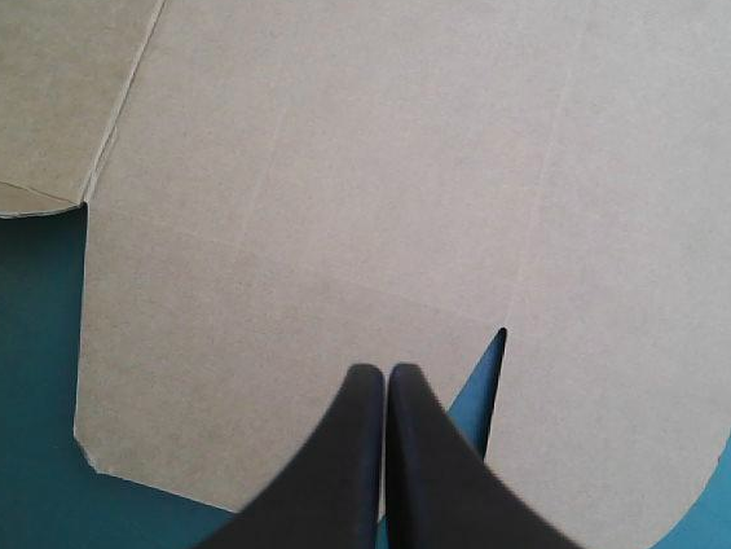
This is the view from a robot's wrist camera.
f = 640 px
Operator: Estimate depth: the lid at (353, 156). (Unit: centimetres) Roughly is fine. Reply in plain English.
Robot: 28 centimetres or so.
Operator: Give me the range from the camera to the notch at (489, 377). (Unit: centimetres) Roughly is fine. Reply in plain English.
Robot: About 27 centimetres from the camera.
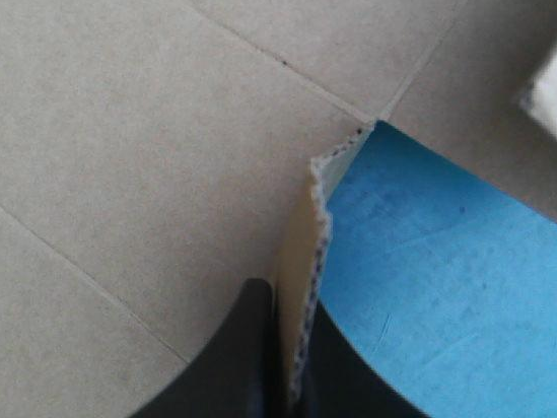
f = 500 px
Operator: Estimate depth: the box floor at (101, 115). (Unit: centimetres) Roughly is fine. Reply in plain English.
Robot: 21 centimetres or so.
Operator: Give me the range from the camera to the surface at (73, 45). (Unit: centimetres) Roughly is fine. Reply in plain English.
Robot: About 21 centimetres from the camera.
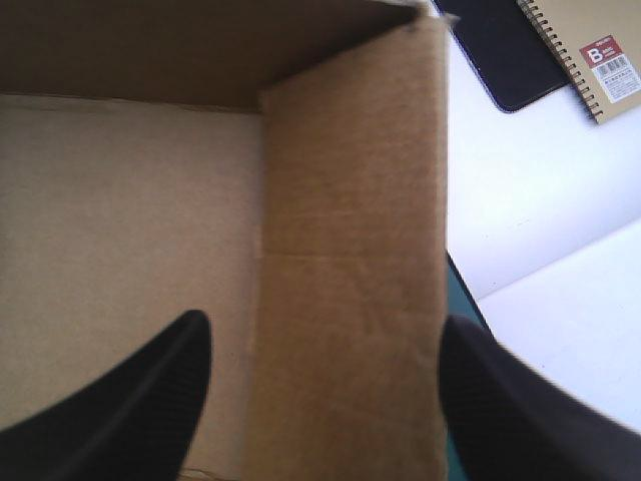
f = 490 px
Operator: Estimate depth: the surface at (535, 331). (Unit: centimetres) Roughly is fine. Reply in plain English.
Robot: 33 centimetres or so.
Operator: Give me the range from the camera to the spiral notebook at (591, 49). (Unit: centimetres) Roughly is fine. Reply in plain English.
Robot: About 37 centimetres from the camera.
